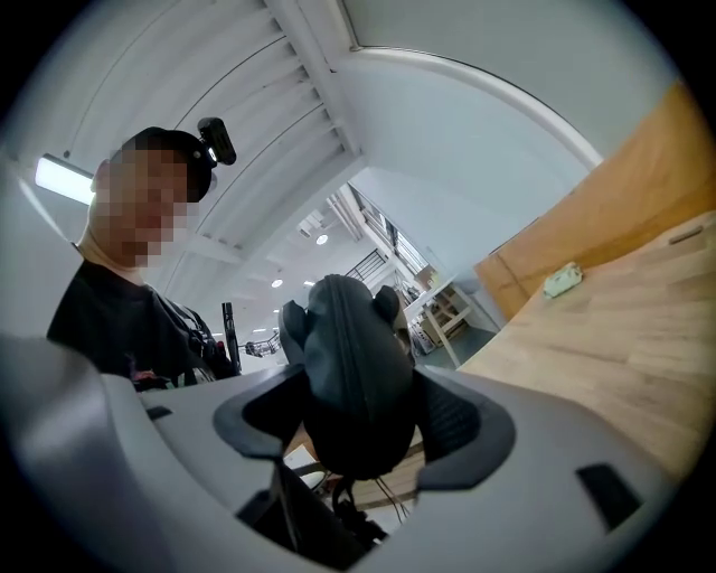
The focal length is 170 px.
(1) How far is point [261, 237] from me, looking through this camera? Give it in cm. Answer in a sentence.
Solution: Point [261, 237] has a depth from the camera of 187 cm.
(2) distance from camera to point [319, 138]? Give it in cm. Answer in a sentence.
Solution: Looking through the camera, point [319, 138] is about 144 cm away.
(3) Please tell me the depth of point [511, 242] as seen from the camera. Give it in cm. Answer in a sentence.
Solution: Point [511, 242] appears at a camera distance of 75 cm.
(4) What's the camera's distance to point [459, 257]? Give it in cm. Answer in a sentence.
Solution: From the lens, point [459, 257] is about 156 cm away.
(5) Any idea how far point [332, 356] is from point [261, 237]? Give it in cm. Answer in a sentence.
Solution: Going straight from point [332, 356] to point [261, 237] covers 220 cm.
